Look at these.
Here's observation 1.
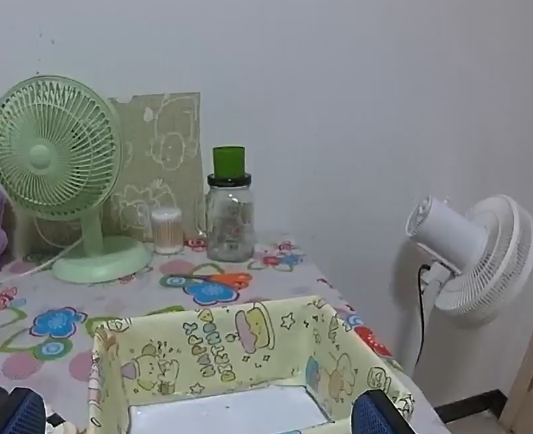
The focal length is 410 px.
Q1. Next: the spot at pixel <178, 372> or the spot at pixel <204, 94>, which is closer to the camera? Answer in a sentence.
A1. Of the spot at pixel <178, 372> and the spot at pixel <204, 94>, the one in front from the camera's view is the spot at pixel <178, 372>.

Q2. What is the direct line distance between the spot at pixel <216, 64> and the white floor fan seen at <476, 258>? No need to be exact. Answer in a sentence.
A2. distance from the spot at pixel <216, 64> to the white floor fan seen at <476, 258> is roughly 61cm

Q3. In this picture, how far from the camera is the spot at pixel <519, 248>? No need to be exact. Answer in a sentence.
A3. Along the camera's viewing axis, the spot at pixel <519, 248> is 65cm out.

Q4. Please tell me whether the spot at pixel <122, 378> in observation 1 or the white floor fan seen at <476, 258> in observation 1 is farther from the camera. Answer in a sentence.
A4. Looking at the spot at pixel <122, 378> in observation 1 and the white floor fan seen at <476, 258> in observation 1, the one further back is the white floor fan seen at <476, 258> in observation 1.

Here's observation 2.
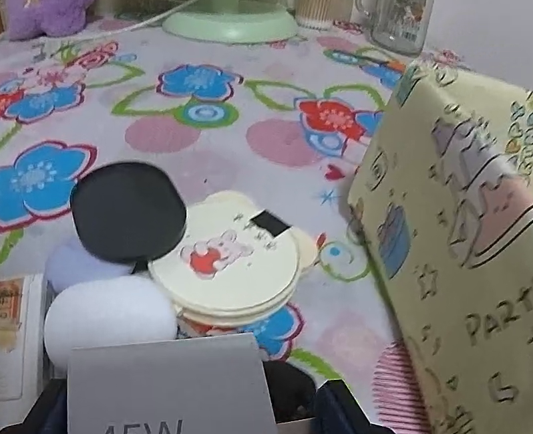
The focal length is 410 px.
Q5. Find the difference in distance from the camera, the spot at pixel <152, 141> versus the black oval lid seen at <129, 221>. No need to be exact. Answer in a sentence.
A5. The depth offset of the spot at pixel <152, 141> relative to the black oval lid seen at <129, 221> is 8cm.

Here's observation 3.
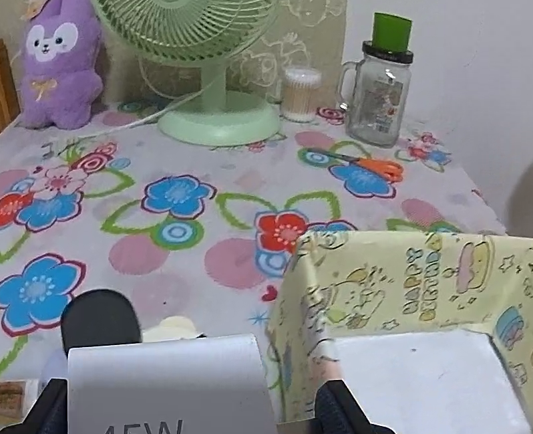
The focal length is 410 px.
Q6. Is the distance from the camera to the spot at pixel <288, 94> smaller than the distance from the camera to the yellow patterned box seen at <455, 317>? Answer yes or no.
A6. No

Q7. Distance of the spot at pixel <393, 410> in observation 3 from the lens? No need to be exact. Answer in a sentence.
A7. By my estimate, the spot at pixel <393, 410> in observation 3 is 24cm from the camera.

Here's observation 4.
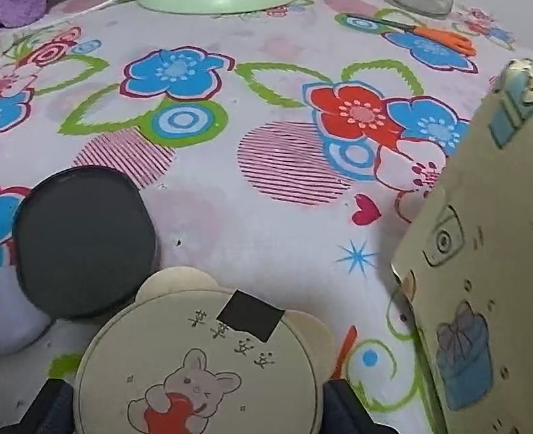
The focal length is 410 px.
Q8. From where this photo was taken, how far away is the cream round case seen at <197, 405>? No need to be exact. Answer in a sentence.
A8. Measured from the camera, the cream round case seen at <197, 405> is 10cm away.

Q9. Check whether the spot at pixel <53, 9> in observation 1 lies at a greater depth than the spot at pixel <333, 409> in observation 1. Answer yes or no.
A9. Yes

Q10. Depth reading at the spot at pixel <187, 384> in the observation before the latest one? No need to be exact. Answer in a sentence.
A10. Seen from the camera, the spot at pixel <187, 384> in the observation before the latest one lies at a depth of 10cm.

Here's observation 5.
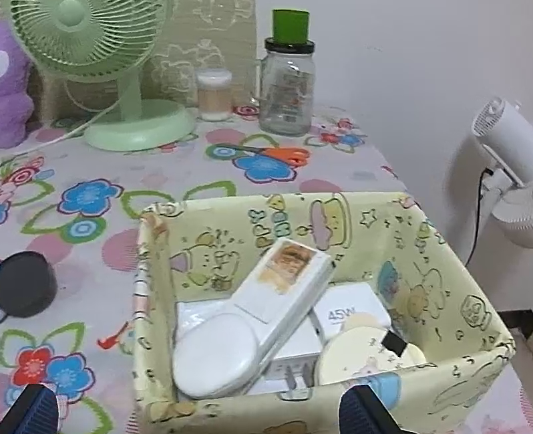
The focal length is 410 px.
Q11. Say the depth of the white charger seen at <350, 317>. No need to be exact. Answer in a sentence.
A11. In this image, the depth of the white charger seen at <350, 317> is roughly 28cm.

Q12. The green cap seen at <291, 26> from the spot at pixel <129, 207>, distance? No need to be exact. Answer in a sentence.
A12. Measured in 3D, the distance from the green cap seen at <291, 26> to the spot at pixel <129, 207> is 33cm.

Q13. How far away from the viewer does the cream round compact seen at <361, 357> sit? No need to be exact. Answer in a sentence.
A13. The cream round compact seen at <361, 357> is at a depth of 25cm.

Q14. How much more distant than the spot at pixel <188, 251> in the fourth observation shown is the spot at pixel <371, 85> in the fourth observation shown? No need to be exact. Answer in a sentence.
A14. The depth of the spot at pixel <371, 85> in the fourth observation shown exceeds that of the spot at pixel <188, 251> in the fourth observation shown by 10cm.

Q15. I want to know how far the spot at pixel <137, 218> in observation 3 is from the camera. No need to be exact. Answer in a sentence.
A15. The distance from the camera to the spot at pixel <137, 218> in observation 3 comes out to 39cm.

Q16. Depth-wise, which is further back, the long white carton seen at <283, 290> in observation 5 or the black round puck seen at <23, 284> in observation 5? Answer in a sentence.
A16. Comparing the black round puck seen at <23, 284> in observation 5 and the long white carton seen at <283, 290> in observation 5, the more distant object is the black round puck.

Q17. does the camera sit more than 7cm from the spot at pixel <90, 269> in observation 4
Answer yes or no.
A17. Yes

